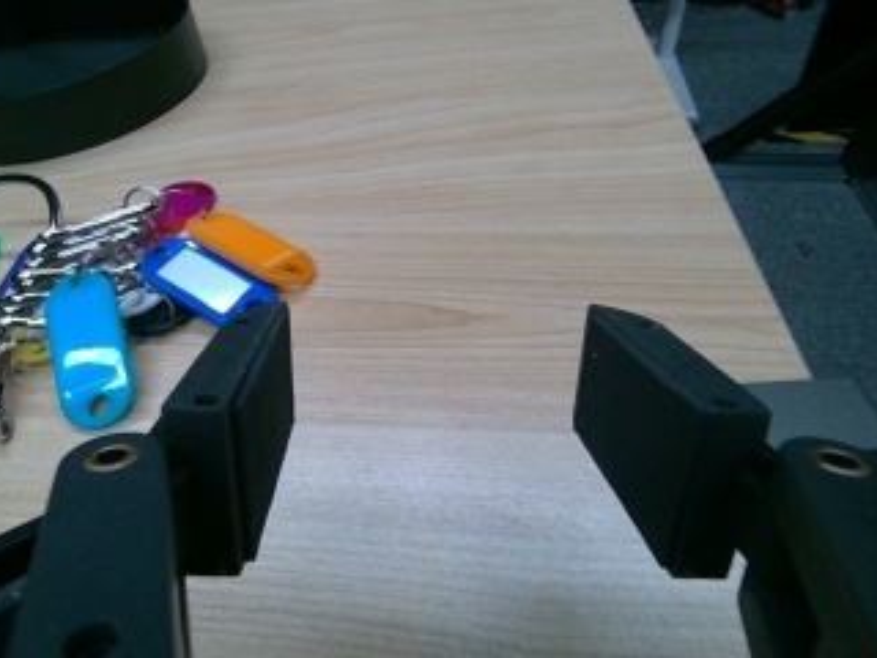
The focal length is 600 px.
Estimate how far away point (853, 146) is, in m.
1.190
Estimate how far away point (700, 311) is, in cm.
16.9
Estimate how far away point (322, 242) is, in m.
0.209
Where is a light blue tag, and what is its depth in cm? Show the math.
Position in the image: (83, 324)
Opposite edges: (53, 359), (125, 343)
Apparent span = sqrt((125 - 53)**2 + (359 - 343)**2) = 74 px
Physical span ~ 2.0 cm
Distance from the camera = focal length * physical span / apparent span = 600 * 2.0 / 74 = 16.2 cm
